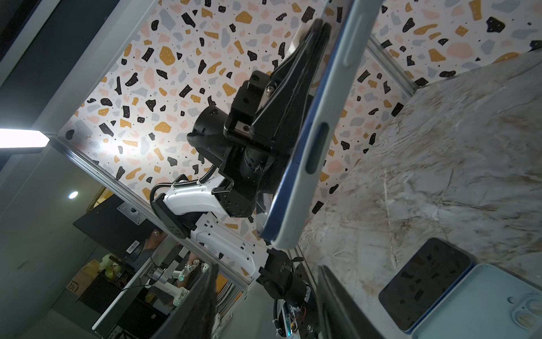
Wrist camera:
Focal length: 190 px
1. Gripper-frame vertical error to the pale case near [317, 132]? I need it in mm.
up 63 mm
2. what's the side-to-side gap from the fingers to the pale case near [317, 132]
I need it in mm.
right 23 mm
